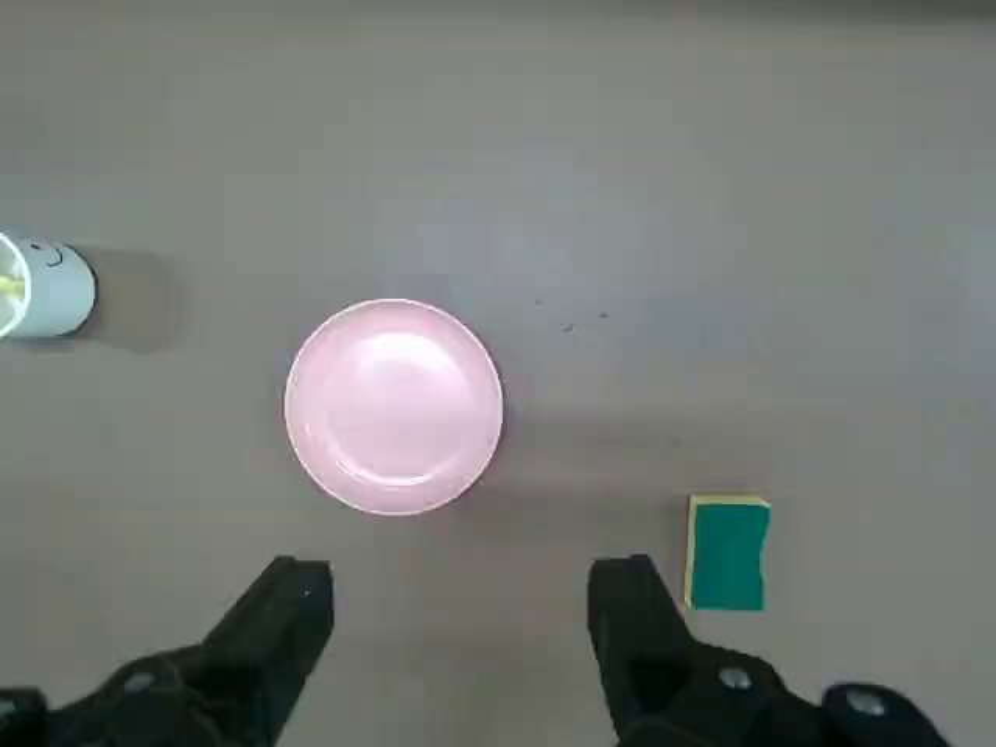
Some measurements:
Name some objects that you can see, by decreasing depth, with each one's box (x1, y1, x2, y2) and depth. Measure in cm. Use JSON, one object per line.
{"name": "pink plate", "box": [285, 299, 503, 515], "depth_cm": 56.5}
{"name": "green sponge", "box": [685, 495, 770, 610], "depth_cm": 54.6}
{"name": "white cup", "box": [0, 232, 96, 338], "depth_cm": 51.9}

